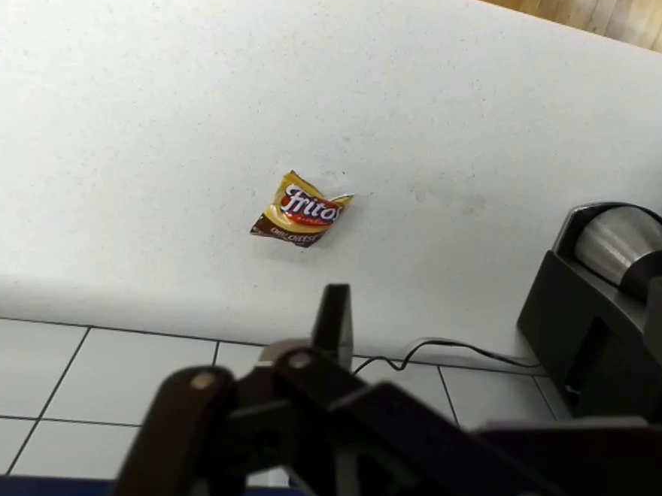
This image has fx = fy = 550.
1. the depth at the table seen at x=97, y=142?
80.9 cm
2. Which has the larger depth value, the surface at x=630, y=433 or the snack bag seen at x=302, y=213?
The snack bag seen at x=302, y=213
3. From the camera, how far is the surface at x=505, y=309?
97.4 cm
